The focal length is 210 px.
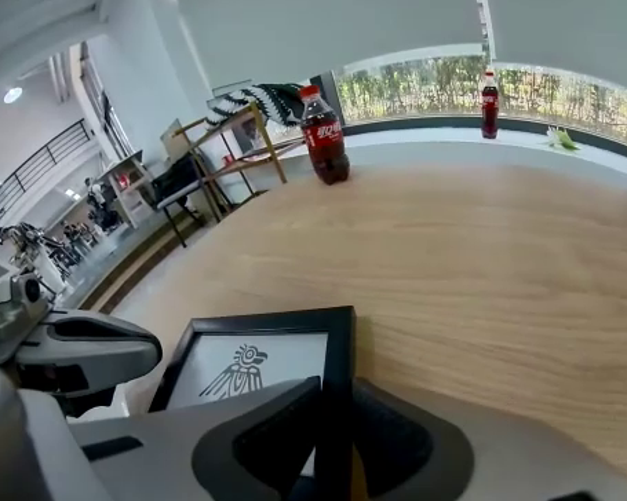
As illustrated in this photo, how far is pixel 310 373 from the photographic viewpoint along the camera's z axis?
0.356 ft

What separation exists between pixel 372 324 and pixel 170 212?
2590mm

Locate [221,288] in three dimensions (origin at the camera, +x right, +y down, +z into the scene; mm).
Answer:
(-107, 42, 229)

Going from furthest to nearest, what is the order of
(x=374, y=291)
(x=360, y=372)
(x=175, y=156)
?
(x=175, y=156) > (x=374, y=291) > (x=360, y=372)

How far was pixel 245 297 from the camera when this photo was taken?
200 mm

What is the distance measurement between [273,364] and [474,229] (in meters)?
0.216

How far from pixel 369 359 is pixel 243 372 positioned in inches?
3.28

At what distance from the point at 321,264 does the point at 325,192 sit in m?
0.191

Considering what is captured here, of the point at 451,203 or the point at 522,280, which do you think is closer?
the point at 522,280

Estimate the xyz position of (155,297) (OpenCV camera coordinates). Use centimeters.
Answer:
(-24.6, 6.7, 27.9)

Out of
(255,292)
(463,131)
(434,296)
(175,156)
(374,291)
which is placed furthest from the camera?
(175,156)

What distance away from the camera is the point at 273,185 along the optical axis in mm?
1478

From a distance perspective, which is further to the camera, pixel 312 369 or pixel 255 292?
pixel 255 292

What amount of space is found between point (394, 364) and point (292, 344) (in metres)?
0.065

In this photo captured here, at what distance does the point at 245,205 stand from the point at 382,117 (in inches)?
42.63

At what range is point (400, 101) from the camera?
0.973 m

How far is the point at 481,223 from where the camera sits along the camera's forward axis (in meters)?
0.175

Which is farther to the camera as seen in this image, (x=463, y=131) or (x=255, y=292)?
(x=463, y=131)

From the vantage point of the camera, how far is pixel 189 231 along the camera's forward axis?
6.697ft

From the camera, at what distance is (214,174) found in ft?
4.267

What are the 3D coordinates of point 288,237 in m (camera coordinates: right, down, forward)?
(-0.032, -0.017, 0.267)

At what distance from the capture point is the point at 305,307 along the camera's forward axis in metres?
0.165

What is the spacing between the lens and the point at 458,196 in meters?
0.227
